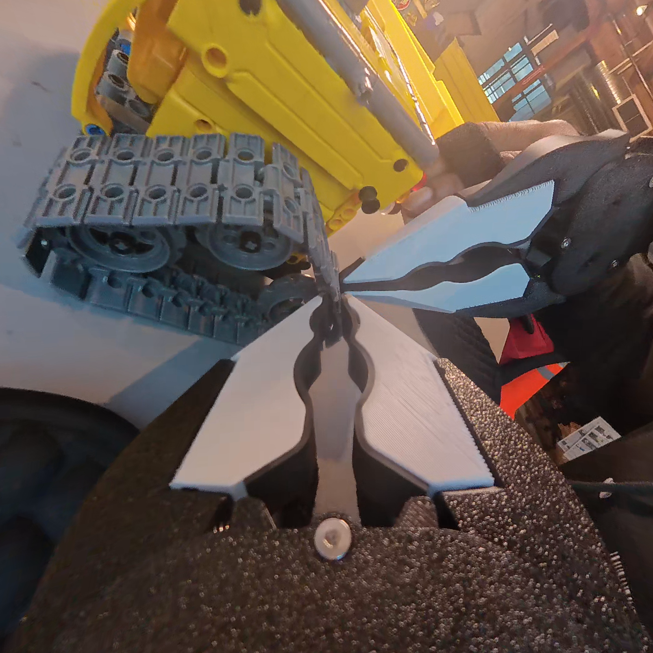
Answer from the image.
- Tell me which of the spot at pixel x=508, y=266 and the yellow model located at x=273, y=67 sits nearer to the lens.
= yellow model located at x=273, y=67
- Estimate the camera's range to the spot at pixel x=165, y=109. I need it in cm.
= 10.7
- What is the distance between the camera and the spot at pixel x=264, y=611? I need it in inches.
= 1.7
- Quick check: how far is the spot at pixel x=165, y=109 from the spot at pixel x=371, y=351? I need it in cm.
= 10.0
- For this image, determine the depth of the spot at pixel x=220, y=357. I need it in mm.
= 157
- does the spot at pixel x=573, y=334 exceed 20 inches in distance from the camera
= no
